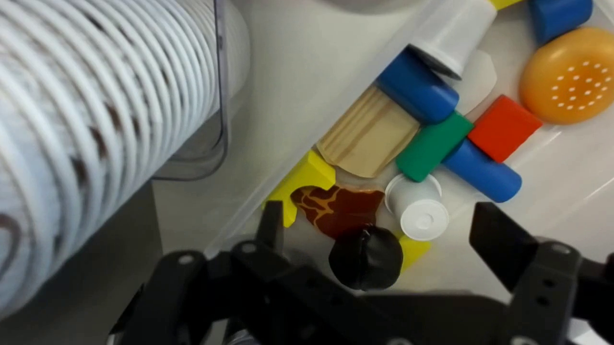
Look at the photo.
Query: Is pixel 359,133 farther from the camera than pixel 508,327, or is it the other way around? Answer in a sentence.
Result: As for pixel 359,133 and pixel 508,327, the farther away is pixel 359,133.
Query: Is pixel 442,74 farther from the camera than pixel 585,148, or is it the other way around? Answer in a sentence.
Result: As for pixel 442,74 and pixel 585,148, the farther away is pixel 585,148.
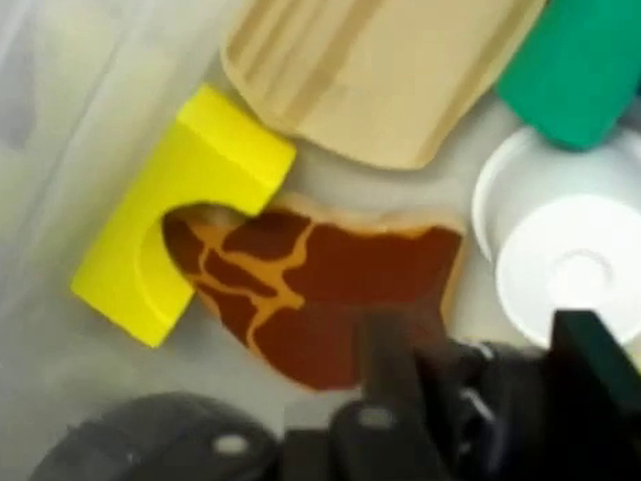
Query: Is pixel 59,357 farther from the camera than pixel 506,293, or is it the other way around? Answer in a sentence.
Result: As for pixel 59,357 and pixel 506,293, the farther away is pixel 59,357.
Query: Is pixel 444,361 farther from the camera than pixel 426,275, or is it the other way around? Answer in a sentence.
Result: As for pixel 444,361 and pixel 426,275, the farther away is pixel 426,275.
